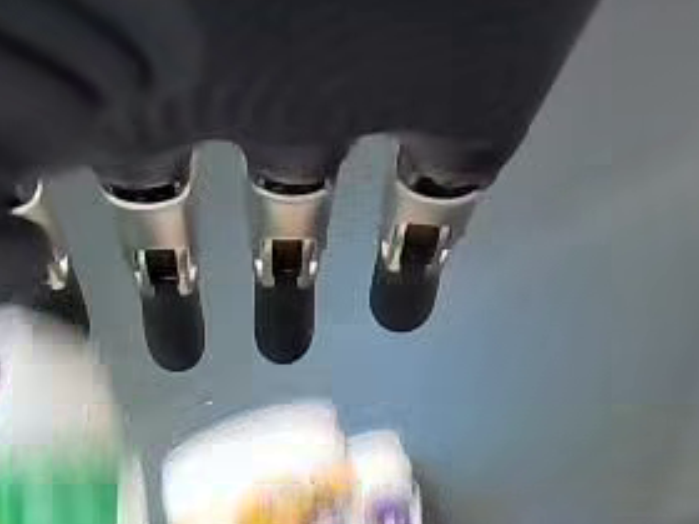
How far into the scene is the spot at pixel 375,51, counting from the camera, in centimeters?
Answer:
7.5 cm
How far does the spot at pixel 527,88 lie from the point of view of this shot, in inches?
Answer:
3.3 in
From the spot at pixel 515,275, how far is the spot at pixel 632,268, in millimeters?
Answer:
43 mm
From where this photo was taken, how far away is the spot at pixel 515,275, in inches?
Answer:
13.1 in
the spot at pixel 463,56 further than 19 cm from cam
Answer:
no
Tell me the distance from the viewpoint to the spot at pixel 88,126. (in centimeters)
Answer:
6.7 cm
